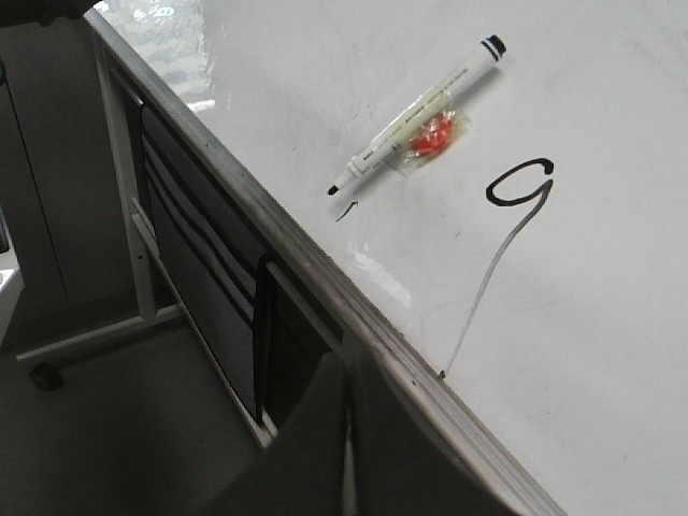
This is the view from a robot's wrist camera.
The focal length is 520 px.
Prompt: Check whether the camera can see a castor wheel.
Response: yes

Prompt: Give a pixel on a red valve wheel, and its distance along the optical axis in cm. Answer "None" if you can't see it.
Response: None

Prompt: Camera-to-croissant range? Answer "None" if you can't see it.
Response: None

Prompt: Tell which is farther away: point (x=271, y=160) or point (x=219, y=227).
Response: point (x=219, y=227)

